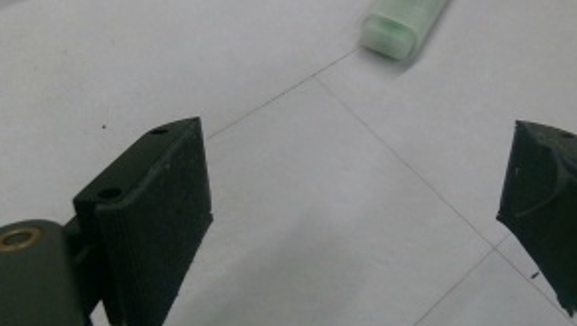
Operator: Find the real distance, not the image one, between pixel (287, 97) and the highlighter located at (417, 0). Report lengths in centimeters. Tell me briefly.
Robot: The real-world distance between pixel (287, 97) and the highlighter located at (417, 0) is approximately 6.8 cm.
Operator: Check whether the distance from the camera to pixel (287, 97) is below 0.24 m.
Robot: Yes.
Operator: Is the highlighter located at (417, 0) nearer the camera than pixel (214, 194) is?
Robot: No.
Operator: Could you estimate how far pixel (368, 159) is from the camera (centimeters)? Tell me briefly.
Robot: The camera sees pixel (368, 159) at a depth of 15.1 cm.
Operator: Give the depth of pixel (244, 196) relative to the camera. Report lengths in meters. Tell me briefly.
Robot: Pixel (244, 196) sits 0.146 m from the camera.
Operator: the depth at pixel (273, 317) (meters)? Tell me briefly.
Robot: From where the picture was taken, pixel (273, 317) is about 0.124 m away.
